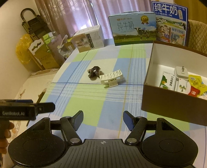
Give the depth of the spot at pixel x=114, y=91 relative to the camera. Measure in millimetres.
358 mm
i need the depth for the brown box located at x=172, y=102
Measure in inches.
7.2 in
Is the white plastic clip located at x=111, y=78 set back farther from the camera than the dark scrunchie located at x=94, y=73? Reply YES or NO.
NO
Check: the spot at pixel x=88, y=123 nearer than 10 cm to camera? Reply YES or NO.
NO
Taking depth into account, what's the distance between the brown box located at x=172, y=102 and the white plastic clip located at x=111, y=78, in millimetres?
221 mm
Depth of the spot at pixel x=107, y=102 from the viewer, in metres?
0.335 m
